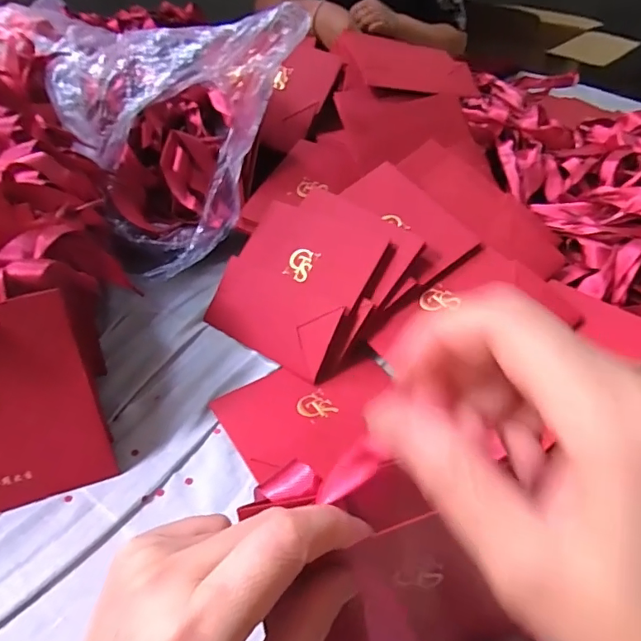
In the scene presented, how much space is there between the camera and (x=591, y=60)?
154.2cm

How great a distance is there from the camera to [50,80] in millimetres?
505

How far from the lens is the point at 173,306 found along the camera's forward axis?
481 millimetres

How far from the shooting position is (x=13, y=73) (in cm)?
50.7

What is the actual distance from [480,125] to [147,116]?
1.221 ft

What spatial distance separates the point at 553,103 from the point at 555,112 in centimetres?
2.1

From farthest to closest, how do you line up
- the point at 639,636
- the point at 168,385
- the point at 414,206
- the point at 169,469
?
the point at 414,206, the point at 168,385, the point at 169,469, the point at 639,636

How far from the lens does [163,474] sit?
34.5 centimetres

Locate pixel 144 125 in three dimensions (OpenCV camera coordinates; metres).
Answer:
(-0.184, -0.204, 0.507)

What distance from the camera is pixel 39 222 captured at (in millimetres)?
357

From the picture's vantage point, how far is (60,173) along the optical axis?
40.7 centimetres

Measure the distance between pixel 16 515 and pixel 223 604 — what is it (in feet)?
0.862

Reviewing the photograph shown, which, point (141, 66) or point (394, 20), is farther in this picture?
point (394, 20)

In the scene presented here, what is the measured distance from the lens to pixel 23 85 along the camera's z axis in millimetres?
510

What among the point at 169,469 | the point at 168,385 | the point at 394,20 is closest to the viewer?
the point at 169,469

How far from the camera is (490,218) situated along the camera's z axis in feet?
1.454

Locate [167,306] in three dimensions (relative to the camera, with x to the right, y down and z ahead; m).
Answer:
(-0.152, -0.013, 0.480)

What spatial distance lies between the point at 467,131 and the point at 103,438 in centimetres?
47.3

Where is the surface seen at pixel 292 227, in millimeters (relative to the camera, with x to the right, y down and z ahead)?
(-27, -89, 466)

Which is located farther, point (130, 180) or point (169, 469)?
point (130, 180)

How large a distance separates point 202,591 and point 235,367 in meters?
0.283

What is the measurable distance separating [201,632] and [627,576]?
110mm
